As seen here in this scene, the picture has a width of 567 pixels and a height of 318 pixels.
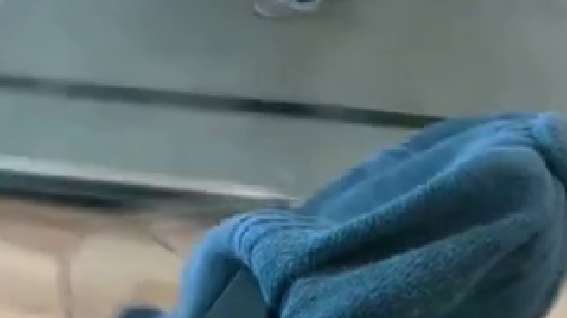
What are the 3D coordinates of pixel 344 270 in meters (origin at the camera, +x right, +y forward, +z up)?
(0.010, 0.090, -0.018)

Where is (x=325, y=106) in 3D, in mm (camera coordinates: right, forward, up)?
(128, 1833, 164)

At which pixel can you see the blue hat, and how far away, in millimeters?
(277,301), 87 millimeters

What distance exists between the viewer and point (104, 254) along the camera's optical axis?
41.3cm

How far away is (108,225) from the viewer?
1.428ft

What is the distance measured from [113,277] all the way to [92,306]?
28 millimetres

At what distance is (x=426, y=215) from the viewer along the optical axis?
9.4 centimetres

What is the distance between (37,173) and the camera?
456 millimetres

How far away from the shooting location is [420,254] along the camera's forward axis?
90 millimetres

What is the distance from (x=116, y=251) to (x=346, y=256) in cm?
35.7

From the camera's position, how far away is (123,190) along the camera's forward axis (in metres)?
0.463

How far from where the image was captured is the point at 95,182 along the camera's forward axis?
461mm

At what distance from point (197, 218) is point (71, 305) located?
12.1 cm

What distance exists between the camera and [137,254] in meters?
0.417
